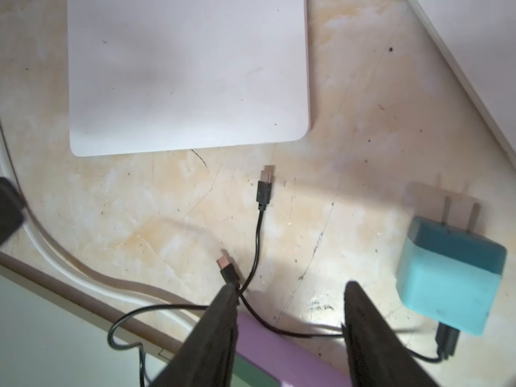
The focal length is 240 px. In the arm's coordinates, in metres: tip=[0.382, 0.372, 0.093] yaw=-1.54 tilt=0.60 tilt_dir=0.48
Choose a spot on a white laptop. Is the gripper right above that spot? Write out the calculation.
White laptop: at (187, 27)
Where the gripper would land: (320, 252)
Offset right in the picture ≈ -0.095 m
Offset up in the picture ≈ 0.153 m
Picture right, in the arm's axes = (cos(yaw), sin(yaw)) = (cos(-1.54), sin(-1.54)) = (0.031, -1.000)
Picture up, in the arm's axes = (-sin(yaw), cos(yaw)) = (1.000, 0.031)
Move = offset right * picture right + offset up * picture up = -0.095 * (0.031, -1.000) + 0.153 * (1.000, 0.031) = (0.150, 0.100) m
Goal = tip + move = (0.382, 0.372) + (0.150, 0.100) = (0.532, 0.472) m
Length of the move = sqrt(0.150^2 + 0.100^2) = 0.180 m
Lined up (within 0.02 m)? 0.180 >= 0.02, so no
